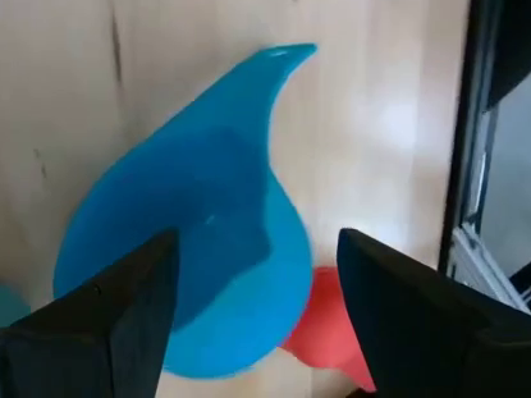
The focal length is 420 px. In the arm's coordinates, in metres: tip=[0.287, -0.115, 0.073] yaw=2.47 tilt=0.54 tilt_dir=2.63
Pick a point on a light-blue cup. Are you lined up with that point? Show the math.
Light-blue cup: pixel (193, 168)
Spot straight below the gripper: (219, 220)
Gap right in the image ≈ 0.000 m
Gap up in the image ≈ 0.013 m
Image right, in the arm's axes = (cos(yaw), sin(yaw)) = (cos(2.47), sin(2.47)) = (-0.783, 0.622)
Image up, in the arm's axes = (-sin(yaw), cos(yaw)) = (-0.622, -0.783)
Move = gap right · image right + gap up · image up = 0.000 · (-0.783, 0.622) + 0.013 · (-0.622, -0.783) = (-0.008, -0.010) m
Goal = tip + move = (0.287, -0.115) + (-0.008, -0.010) = (0.279, -0.125) m
Length of the move = √((-0.008)² + (-0.010)²) = 0.013 m
Lined up (within 0.02 m)? 0.013 < 0.02, so yes
